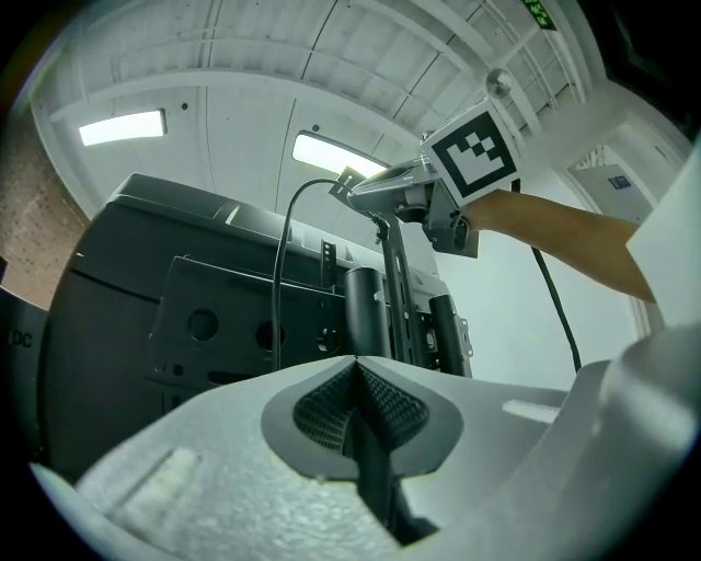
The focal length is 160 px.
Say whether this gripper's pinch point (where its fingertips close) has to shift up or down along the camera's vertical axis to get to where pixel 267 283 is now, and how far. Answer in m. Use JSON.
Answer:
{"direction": "up", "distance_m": 0.046}

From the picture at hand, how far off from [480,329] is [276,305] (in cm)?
156.1

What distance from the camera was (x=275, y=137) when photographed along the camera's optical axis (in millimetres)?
1029

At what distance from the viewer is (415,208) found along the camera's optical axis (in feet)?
0.553

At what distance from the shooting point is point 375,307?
18.2 centimetres

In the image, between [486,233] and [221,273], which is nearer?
[221,273]

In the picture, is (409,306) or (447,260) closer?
(409,306)

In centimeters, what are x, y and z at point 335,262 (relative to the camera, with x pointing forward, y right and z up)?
(31.3, -3.2, 2.8)

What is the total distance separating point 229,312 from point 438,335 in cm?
33.8

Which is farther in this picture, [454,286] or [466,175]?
[454,286]

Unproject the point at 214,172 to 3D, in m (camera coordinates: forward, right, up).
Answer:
(1.185, -1.366, 1.032)

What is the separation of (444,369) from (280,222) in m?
0.456

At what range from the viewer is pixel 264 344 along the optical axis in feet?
0.481

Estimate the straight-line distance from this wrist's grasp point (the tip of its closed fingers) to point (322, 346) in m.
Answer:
0.083

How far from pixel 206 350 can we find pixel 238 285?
0.229 ft

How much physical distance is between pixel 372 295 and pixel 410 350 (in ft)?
0.463

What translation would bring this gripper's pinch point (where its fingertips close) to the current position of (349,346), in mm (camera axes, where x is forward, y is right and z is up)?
(63, -11, -23)

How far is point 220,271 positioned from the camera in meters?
0.146

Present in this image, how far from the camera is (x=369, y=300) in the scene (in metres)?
0.184

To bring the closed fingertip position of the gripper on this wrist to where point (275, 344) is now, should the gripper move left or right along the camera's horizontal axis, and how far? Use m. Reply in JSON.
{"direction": "left", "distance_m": 0.084}

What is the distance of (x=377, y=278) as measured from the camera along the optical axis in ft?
0.658

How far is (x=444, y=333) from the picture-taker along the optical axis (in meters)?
0.287

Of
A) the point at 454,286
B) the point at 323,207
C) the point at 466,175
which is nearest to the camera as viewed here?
the point at 466,175

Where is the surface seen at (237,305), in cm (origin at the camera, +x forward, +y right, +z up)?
(14.3, -11.4, -2.8)

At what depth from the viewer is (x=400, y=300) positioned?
0.922 ft

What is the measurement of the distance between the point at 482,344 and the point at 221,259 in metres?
1.649

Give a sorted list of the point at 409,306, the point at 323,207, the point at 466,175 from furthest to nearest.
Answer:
the point at 323,207, the point at 409,306, the point at 466,175
